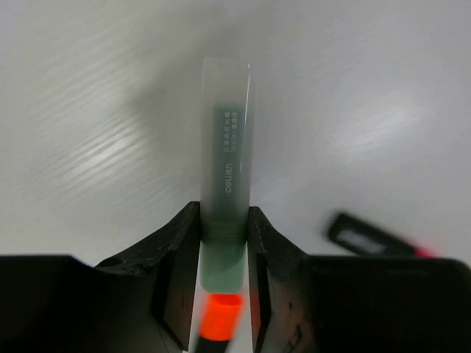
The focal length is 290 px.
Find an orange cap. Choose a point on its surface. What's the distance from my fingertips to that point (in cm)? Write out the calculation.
Where the fingertips would meet: pixel (223, 211), depth ≈ 14.9 cm
Orange cap: pixel (219, 323), depth ≈ 20.5 cm
Ahead = object depth − fingertip depth = 20.5 − 14.9 = 5.6 cm
Right of the fingertips ≈ -0.5 cm
Down from the fingertips ≈ 8.6 cm
Distance = √(ahead² + right² + down²) = √(5.6² + (-0.5)² + 8.6²) = 10.3 cm
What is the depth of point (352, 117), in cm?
18.7
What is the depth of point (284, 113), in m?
0.18
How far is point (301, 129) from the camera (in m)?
0.18
